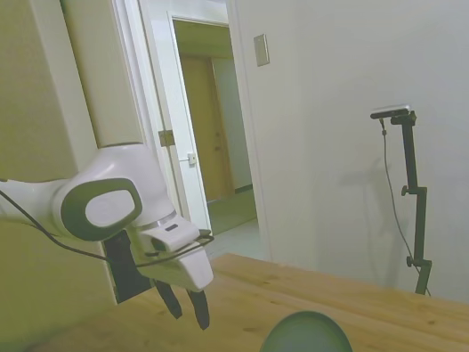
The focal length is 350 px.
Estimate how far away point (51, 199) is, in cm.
50.0
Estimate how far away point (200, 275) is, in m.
0.563
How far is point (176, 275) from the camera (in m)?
0.592
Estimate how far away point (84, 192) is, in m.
0.473
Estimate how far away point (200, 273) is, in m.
0.563
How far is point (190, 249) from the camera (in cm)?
56.0
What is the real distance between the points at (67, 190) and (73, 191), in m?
0.013
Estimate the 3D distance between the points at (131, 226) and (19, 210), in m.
0.155
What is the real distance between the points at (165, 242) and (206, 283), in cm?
9.5
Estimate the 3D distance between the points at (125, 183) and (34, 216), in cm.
15.5
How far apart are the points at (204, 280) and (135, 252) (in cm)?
18.0
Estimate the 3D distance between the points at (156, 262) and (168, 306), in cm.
11.2
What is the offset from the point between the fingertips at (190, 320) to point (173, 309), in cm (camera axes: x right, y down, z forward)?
-3.7, -1.6, 1.6
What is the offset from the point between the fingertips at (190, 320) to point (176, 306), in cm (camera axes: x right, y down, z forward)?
-3.3, -2.2, 2.1
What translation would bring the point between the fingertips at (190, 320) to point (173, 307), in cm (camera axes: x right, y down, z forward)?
-3.9, -2.0, 1.5
